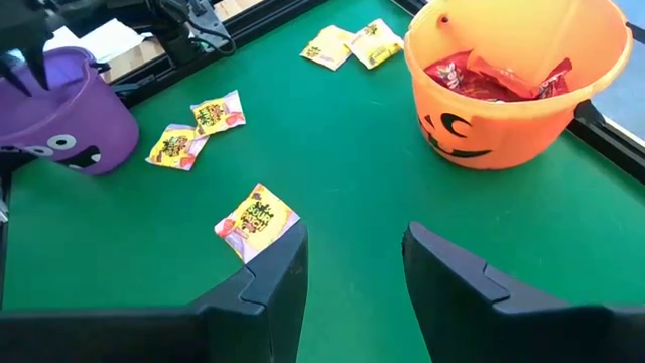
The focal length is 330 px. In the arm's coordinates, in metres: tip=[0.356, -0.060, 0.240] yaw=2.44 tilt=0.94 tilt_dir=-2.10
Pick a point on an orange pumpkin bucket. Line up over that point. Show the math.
Orange pumpkin bucket: pixel (489, 135)
Going straight down, the gripper lands at: (398, 333)
Gap right in the picture ≈ 0.103 m
Gap up in the picture ≈ 0.150 m
Picture right, in the arm's axes = (cos(yaw), sin(yaw)) = (cos(2.44), sin(2.44)) = (-0.764, 0.645)
Picture up, in the arm's axes = (-sin(yaw), cos(yaw)) = (-0.645, -0.764)
Move = gap right × picture right + gap up × picture up = 0.103 × (-0.764, 0.645) + 0.150 × (-0.645, -0.764) = (-0.175, -0.048) m
New position = tip + move = (0.356, -0.060) + (-0.175, -0.048) = (0.181, -0.108) m
Length of the move = √((-0.175)² + (-0.048)²) = 0.181 m
Lined up before the move (within 0.02 m)? 0.181 ≥ 0.02, so no
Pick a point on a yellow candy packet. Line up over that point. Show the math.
Yellow candy packet: pixel (263, 218)
Going straight down, the gripper lands at: (398, 333)
Gap right in the picture ≈ -0.148 m
Gap up in the picture ≈ 0.133 m
Picture right, in the arm's axes = (cos(yaw), sin(yaw)) = (cos(2.44), sin(2.44)) = (-0.764, 0.645)
Picture up, in the arm's axes = (-sin(yaw), cos(yaw)) = (-0.645, -0.764)
Move = gap right × picture right + gap up × picture up = -0.148 × (-0.764, 0.645) + 0.133 × (-0.645, -0.764) = (0.027, -0.197) m
New position = tip + move = (0.356, -0.060) + (0.027, -0.197) = (0.383, -0.257) m
Length of the move = √(0.027² + (-0.197)²) = 0.199 m
Lined up before the move (within 0.02 m)? 0.199 ≥ 0.02, so no
